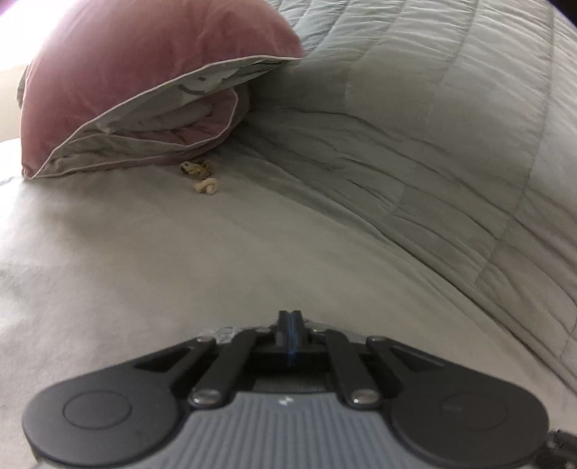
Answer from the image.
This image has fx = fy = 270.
Say the depth of pixel [236, 454].

about 44 millimetres

Give me the range from the camera to pixel [210, 192].

about 352 millimetres

What's the straight distance from pixel [460, 353] over to pixel [416, 392]?

about 163 millimetres

Quick one: depth of pixel [110, 382]?

about 60 millimetres

